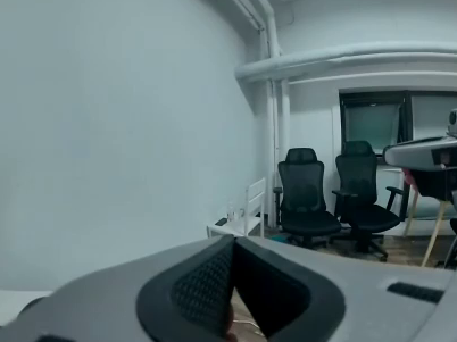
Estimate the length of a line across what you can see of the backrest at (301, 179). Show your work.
Physical size ~ 46.5 cm
Edges: (281, 181), (322, 179)
Size in the image = sqrt((322 - 281)**2 + (181 - 179)**2) = 41 px
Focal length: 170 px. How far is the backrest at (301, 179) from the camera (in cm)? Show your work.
Distance from the camera = focal length * physical size / size in the image = 170 * 46.5 / 41 = 192.8 cm
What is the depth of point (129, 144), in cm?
92.6
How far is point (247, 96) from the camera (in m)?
2.226
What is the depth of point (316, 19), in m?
1.703
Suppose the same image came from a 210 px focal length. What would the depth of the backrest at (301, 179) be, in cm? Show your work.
Distance from the camera = focal length * physical size / size in the image = 210 * 46.5 / 41 = 238.2 cm
